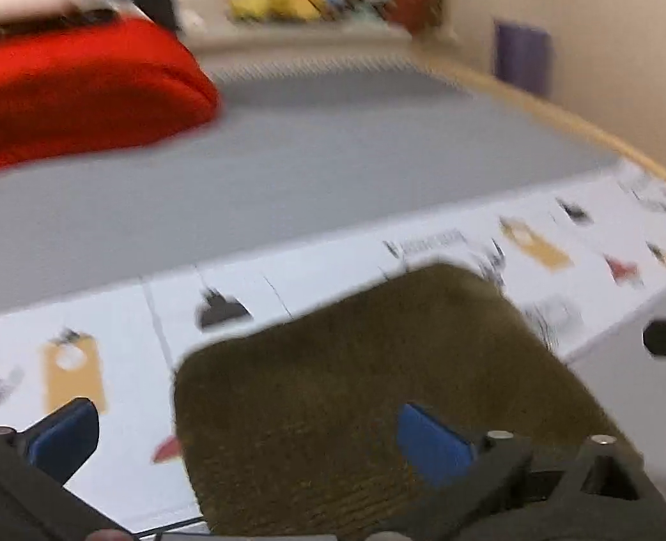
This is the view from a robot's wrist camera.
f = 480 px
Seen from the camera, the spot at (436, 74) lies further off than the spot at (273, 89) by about 27 cm.
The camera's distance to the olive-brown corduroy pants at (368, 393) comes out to 34 cm.
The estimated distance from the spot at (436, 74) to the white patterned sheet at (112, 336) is 147 cm.
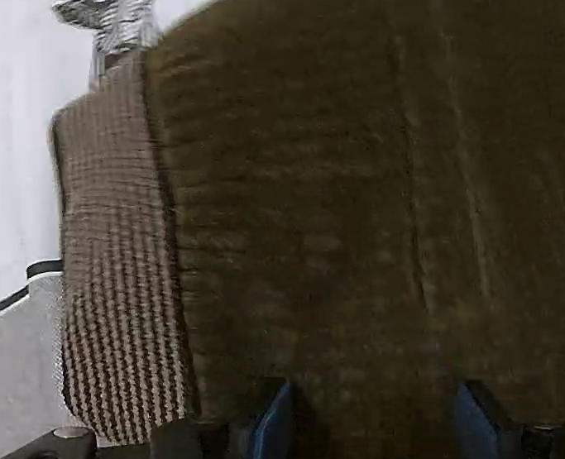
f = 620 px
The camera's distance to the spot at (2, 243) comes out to 27 cm.
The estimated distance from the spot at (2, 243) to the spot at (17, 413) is 8 cm.
